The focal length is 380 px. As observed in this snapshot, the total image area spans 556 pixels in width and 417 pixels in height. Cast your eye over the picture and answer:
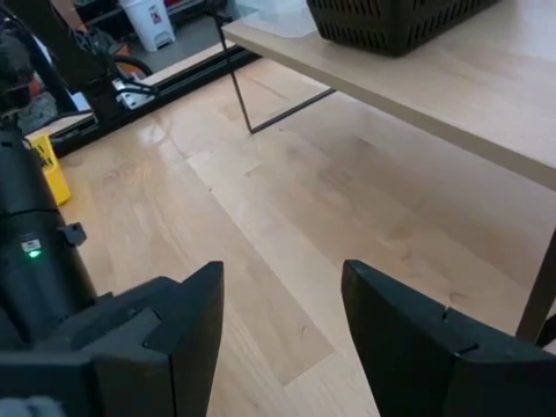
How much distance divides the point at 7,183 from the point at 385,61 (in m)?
0.25

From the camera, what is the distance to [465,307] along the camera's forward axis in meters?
0.28

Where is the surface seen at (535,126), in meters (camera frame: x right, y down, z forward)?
(0.125, -0.040, 0.192)

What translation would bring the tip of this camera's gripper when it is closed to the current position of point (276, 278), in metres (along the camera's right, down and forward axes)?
(-0.003, 0.044, 0.228)

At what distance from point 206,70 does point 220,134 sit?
21.8 centimetres

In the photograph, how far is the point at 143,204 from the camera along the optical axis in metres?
0.47

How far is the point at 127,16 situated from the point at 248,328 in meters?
3.78

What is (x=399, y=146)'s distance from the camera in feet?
1.43

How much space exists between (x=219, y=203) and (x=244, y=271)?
112mm

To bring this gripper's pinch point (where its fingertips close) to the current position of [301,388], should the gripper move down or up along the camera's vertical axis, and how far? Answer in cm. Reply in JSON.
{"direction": "down", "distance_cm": 10.7}

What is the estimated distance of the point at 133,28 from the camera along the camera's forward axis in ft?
11.10

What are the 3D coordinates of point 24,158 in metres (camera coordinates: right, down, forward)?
(-0.132, -0.026, 0.183)

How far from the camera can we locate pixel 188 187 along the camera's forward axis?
1.549 ft

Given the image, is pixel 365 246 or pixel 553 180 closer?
pixel 553 180

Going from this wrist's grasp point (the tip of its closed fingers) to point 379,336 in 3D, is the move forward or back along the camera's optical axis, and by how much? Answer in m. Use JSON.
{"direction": "back", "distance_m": 0.025}

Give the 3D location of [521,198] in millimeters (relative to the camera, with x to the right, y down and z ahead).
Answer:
(211, -9, 343)

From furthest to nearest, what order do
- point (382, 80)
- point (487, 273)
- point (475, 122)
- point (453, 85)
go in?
point (487, 273), point (382, 80), point (453, 85), point (475, 122)

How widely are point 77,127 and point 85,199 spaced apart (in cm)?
21.5

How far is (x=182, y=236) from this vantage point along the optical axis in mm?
406

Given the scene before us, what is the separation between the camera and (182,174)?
0.50 metres

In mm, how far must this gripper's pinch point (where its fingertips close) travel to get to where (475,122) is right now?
154

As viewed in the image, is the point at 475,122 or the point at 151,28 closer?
the point at 475,122

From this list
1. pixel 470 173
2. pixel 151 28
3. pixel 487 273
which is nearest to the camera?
pixel 487 273

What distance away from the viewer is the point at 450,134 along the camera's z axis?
0.21m

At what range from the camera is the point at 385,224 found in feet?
1.17

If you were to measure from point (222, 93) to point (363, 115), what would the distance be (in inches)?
10.80

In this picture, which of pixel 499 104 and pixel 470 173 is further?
pixel 470 173
